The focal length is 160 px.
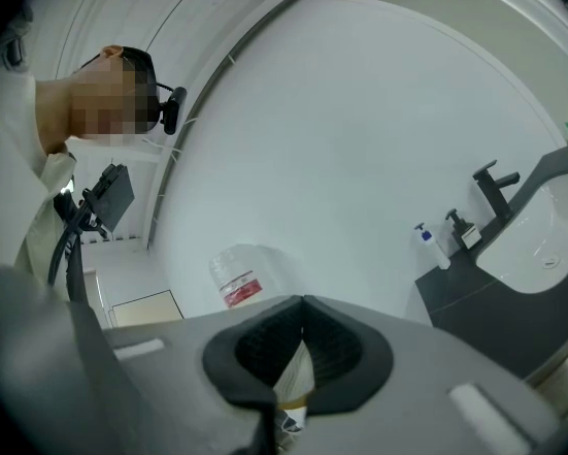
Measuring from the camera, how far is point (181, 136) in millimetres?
1329

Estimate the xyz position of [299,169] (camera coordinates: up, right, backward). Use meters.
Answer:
(0.264, 0.068, -0.675)

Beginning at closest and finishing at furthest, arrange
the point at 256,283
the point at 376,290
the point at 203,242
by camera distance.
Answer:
1. the point at 376,290
2. the point at 256,283
3. the point at 203,242

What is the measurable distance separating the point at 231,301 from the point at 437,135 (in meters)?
1.055

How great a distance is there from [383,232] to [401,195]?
0.151 m

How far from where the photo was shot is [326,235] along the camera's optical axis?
24.94 inches

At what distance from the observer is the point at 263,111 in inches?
30.34

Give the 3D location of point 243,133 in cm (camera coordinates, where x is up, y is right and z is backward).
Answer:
(58.2, -26.4, -87.1)

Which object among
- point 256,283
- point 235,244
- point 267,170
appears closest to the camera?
point 256,283

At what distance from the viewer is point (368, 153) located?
498 millimetres

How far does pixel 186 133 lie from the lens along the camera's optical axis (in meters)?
1.329

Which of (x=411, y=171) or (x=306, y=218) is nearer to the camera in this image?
(x=411, y=171)

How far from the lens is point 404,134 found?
410 mm

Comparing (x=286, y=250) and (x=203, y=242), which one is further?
(x=203, y=242)

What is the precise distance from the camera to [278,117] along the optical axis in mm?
713

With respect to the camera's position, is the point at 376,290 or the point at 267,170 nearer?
the point at 376,290

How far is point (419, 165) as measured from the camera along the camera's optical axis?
1.313ft

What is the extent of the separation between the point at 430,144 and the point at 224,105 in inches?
53.17

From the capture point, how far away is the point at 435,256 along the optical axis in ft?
1.180

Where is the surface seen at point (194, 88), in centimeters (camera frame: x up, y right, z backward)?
(118.8, -82.8, -97.8)

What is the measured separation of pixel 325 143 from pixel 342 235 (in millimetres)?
398

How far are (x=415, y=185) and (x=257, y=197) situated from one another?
29.10 inches

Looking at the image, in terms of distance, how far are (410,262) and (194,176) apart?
160.4cm
